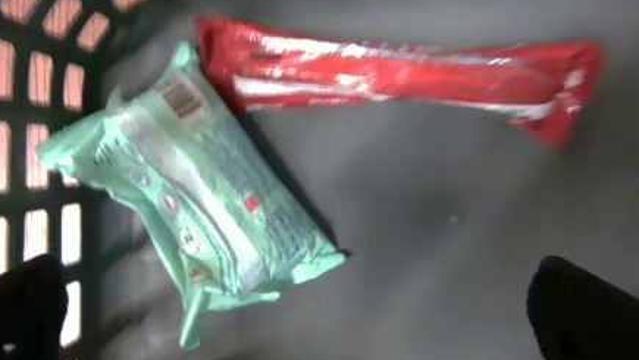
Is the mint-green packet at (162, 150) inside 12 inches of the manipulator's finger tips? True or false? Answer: True.
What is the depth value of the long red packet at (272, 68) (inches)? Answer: 8.8 inches.
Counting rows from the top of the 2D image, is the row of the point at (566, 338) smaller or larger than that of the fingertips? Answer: Larger.
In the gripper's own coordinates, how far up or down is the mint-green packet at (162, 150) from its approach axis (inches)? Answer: Down by 1.2 inches.
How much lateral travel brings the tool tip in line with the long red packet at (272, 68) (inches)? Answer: Left by 0.4 inches.
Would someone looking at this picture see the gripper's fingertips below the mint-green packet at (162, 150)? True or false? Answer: True.
